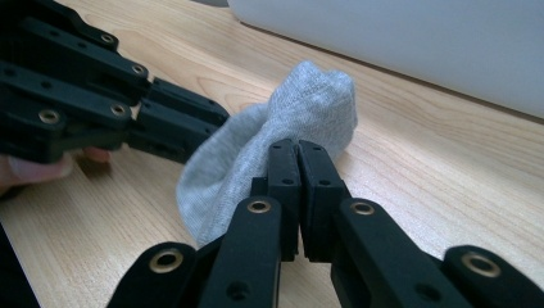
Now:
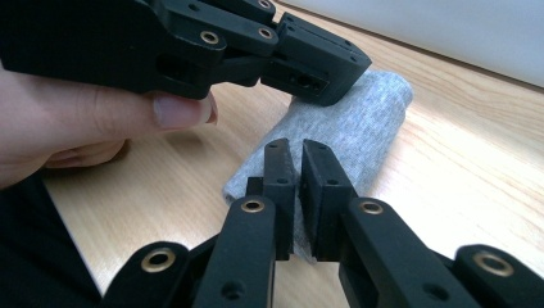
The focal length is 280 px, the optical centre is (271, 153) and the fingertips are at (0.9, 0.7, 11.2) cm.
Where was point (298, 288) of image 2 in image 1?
out of view
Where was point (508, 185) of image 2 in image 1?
[465, 205]
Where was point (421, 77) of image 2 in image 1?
[382, 97]
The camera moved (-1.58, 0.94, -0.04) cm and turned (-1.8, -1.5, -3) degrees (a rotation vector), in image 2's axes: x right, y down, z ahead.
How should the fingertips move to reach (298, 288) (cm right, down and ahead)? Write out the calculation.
In image 1: out of view, so can't triangulate
Depth by eye: about 10.8 cm
Right of the camera = (x - centre x) * depth / focal length = (298 - 271) * 10.8 / 280 = 1.0 cm
Down from the camera = (y - centre y) * depth / focal length = (288 - 153) * 10.8 / 280 = 5.2 cm
From the fingertips = (right, down, depth) - fingertips = (1.0, 5.2, 10.8) - (0.9, 0.7, 11.2) = (0.1, 4.5, -0.4) cm
Between the fingers? no
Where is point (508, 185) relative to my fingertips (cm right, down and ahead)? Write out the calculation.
In image 1: (465, 205)
Lens distortion: small
With the camera's turn undone = (465, 205) rotated by (1.8, 1.5, 3) degrees = (472, 207)
Shift in x = 472 - 508 = -36 px
Pixels from centre = 472 - 271 = 201 px
Depth = (focal length * move right - pixels from centre * move ahead) / shift = (280 * (-1.58) - 201 * (-0.04)) / (-36) = (-442.4 - (-8.04)) / (-36) = -434.36 / (-36) = 12.1 cm
Right of the camera: about 10.4 cm
Down from the camera: about 1.4 cm
From the fingertips = (right, down, depth) - fingertips = (10.4, 1.4, 12.1) - (0.9, 0.7, 11.2) = (9.5, 0.7, 0.9) cm
Between the fingers? no
